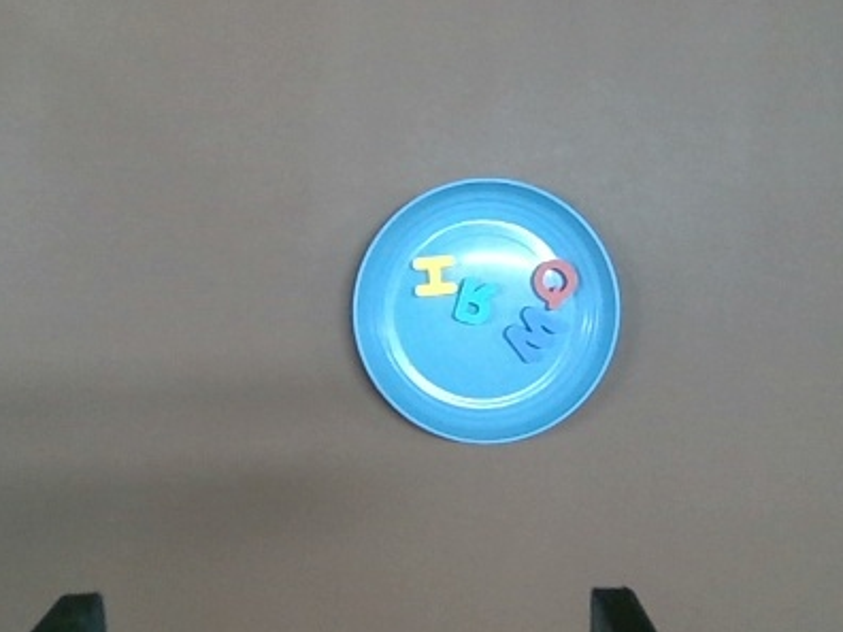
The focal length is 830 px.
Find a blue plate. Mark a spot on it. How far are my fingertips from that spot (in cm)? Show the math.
Where the fingertips would meet: at (350, 601), depth ≈ 16.4 cm
Blue plate: at (488, 309), depth ≈ 62.8 cm
Ahead = object depth - fingertip depth = 62.8 - 16.4 = 46.4 cm
Right of the fingertips ≈ 7.5 cm
Down from the fingertips ≈ -5.3 cm
Straight-line distance = √(ahead² + right² + down²) = √(46.4² + 7.5² + (-5.3)²) = 47.3 cm
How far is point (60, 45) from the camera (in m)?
0.633
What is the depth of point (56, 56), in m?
0.633
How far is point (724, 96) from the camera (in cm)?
63.0
